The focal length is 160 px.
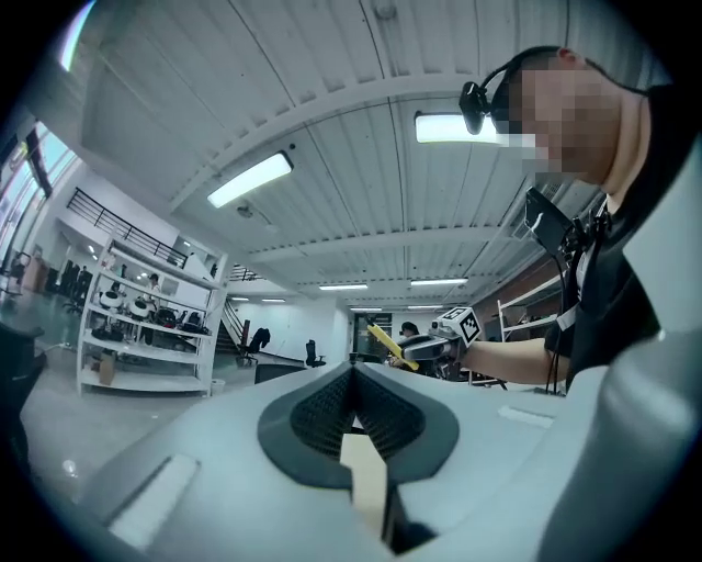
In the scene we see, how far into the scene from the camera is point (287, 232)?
8.802 feet

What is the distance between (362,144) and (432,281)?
285.4 cm

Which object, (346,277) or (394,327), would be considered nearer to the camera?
(346,277)

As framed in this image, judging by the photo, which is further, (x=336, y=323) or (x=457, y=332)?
(x=336, y=323)

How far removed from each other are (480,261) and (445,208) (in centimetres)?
201.2

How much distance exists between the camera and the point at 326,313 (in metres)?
4.89

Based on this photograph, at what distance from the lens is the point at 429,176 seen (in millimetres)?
1493

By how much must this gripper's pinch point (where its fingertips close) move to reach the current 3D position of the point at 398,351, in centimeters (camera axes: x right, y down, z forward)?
(8.9, 8.9, 19.6)

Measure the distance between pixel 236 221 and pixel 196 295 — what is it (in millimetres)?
4310

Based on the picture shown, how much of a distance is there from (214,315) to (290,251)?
1.86 m

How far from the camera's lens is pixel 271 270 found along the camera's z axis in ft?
13.20

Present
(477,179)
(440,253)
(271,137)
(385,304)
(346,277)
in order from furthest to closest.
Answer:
(385,304) > (346,277) > (440,253) > (477,179) > (271,137)

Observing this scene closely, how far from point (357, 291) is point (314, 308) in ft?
4.72

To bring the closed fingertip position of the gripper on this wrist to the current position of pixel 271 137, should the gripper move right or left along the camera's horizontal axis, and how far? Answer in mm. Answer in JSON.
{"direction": "left", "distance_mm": 705}

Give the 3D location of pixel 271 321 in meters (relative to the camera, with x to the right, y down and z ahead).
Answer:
(-2.619, 1.382, 5.155)

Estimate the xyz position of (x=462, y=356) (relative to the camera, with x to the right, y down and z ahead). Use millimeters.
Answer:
(244, 166, 300)

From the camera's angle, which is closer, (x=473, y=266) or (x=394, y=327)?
(x=473, y=266)

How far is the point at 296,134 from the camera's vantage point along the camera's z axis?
3.856 ft

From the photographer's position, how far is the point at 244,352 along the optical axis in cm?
437.1

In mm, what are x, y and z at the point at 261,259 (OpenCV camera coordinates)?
(-1869, -431, 3257)

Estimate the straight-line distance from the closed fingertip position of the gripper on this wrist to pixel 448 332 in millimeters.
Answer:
299

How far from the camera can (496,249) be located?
8.266 ft

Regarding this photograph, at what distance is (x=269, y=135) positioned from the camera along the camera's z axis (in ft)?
3.32

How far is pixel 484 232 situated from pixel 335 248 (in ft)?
7.85

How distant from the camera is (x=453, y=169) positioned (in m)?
1.35

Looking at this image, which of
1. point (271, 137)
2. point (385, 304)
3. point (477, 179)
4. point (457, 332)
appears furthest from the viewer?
point (385, 304)

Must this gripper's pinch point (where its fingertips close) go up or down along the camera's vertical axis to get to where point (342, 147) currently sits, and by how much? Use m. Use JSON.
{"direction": "up", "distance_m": 1.297}
